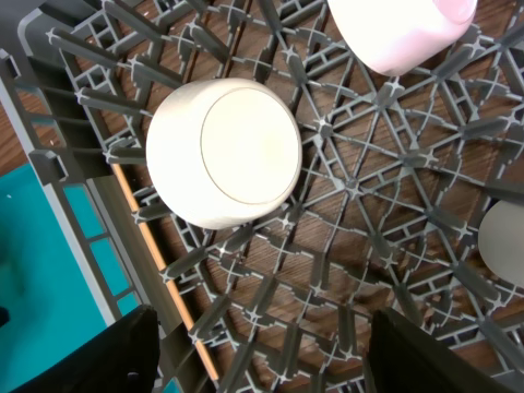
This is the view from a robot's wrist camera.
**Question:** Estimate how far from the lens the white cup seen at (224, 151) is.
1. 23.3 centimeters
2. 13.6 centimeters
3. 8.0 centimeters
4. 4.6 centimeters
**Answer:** 1

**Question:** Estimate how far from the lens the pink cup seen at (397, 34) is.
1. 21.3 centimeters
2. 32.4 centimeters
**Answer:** 1

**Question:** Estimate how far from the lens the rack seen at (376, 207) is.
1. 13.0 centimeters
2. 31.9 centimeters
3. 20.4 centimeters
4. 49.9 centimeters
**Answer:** 2

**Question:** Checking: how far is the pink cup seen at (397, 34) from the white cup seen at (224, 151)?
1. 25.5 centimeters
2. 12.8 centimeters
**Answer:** 2

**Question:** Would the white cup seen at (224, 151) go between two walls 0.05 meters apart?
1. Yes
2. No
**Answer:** 2

